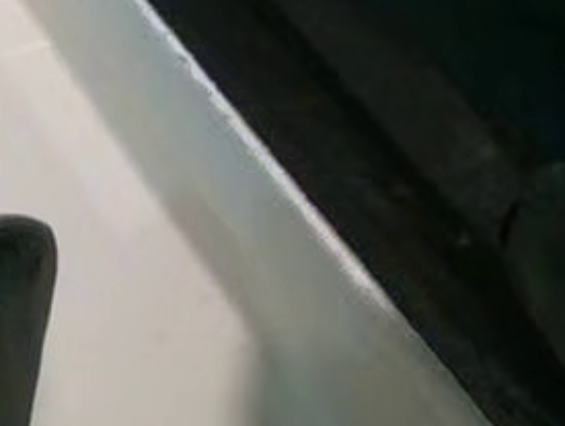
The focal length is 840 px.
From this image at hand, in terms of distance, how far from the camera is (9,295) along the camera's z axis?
81mm

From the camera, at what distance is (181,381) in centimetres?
19.3

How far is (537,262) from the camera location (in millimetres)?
102

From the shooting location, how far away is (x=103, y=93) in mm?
212

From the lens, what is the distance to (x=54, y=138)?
0.206 metres

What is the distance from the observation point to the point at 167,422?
184mm

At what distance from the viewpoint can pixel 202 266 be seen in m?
0.213

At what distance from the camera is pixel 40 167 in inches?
7.87

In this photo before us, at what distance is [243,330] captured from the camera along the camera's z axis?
20.3 cm
